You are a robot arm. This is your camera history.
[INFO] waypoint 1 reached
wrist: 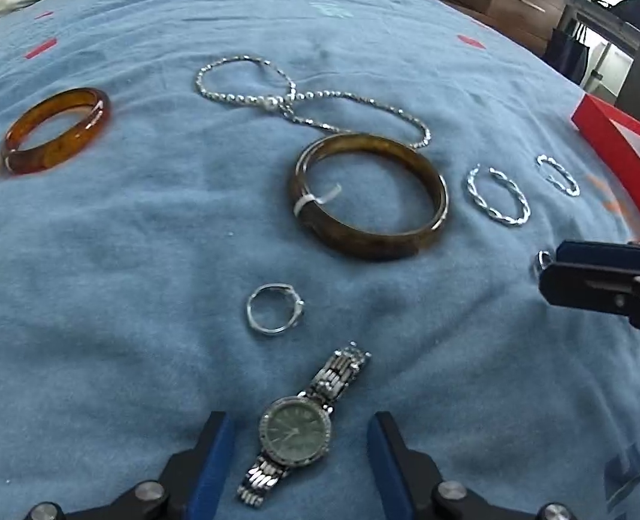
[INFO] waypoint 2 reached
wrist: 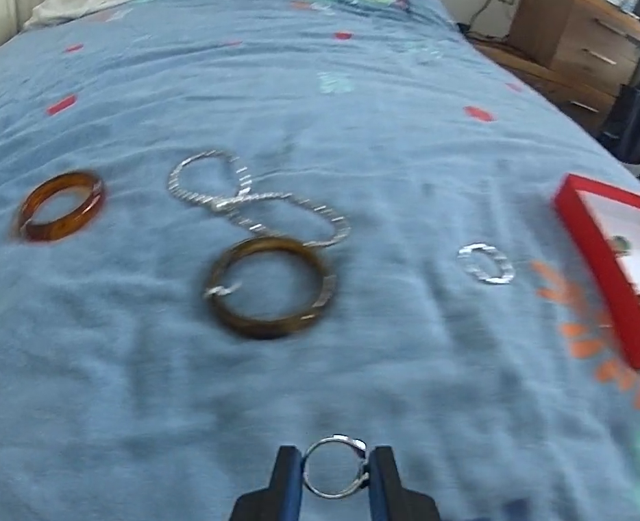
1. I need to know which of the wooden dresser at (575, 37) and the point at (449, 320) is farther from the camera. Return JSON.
{"value": "wooden dresser at (575, 37)"}
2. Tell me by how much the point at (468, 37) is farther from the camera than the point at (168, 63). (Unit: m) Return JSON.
{"value_m": 0.985}
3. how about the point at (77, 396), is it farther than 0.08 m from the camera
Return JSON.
{"value": true}
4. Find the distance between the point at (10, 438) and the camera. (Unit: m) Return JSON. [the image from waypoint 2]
{"value_m": 0.166}
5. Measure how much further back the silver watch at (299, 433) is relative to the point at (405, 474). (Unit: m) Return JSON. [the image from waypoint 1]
{"value_m": 0.027}
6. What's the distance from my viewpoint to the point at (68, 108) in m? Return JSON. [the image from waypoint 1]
{"value_m": 0.188}
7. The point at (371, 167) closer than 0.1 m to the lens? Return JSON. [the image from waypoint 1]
{"value": false}
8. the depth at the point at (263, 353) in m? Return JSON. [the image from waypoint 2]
{"value_m": 0.222}
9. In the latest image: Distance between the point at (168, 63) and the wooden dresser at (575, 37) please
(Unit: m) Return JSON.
{"value_m": 1.642}
